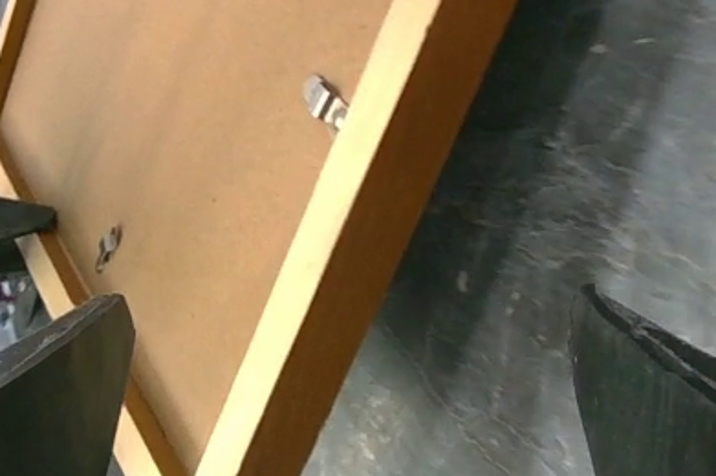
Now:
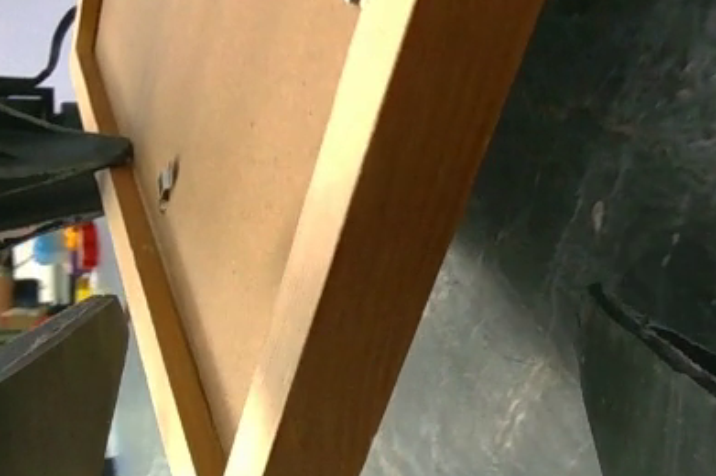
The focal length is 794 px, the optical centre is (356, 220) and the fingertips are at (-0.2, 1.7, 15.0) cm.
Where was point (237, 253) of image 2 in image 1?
[196, 301]
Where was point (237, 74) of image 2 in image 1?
[196, 160]
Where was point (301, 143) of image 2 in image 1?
[267, 216]
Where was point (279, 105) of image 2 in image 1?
[244, 186]
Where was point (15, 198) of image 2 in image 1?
out of view
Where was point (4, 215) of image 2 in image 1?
out of view
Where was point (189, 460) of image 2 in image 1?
[153, 466]
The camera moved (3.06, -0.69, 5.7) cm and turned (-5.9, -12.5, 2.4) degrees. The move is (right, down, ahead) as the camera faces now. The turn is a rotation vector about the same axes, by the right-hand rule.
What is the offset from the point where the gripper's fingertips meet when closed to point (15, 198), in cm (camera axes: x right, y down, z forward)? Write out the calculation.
In image 1: out of view, so can't triangulate
Depth by eye ≈ 28.2 cm
Right of the camera = (x - centre x) · depth / focal length = (15 - 356) · 28.2 / 794 = -12.1 cm
Down from the camera = (y - centre y) · depth / focal length = (198 - 220) · 28.2 / 794 = -0.8 cm
Offset = (right, down, depth) - fingertips = (-12.1, -0.8, 28.2) - (-0.2, 1.7, 15.0) = (-11.9, -2.5, 13.2) cm
Between the fingers? no
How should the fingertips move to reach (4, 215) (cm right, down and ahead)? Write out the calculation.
In image 1: out of view, so can't triangulate
Depth by eye ≈ 28.1 cm
Right of the camera = (x - centre x) · depth / focal length = (4 - 356) · 28.1 / 794 = -12.5 cm
Down from the camera = (y - centre y) · depth / focal length = (215 - 220) · 28.1 / 794 = -0.2 cm
Offset = (right, down, depth) - fingertips = (-12.5, -0.2, 28.1) - (-0.2, 1.7, 15.0) = (-12.3, -1.9, 13.1) cm
Between the fingers? no
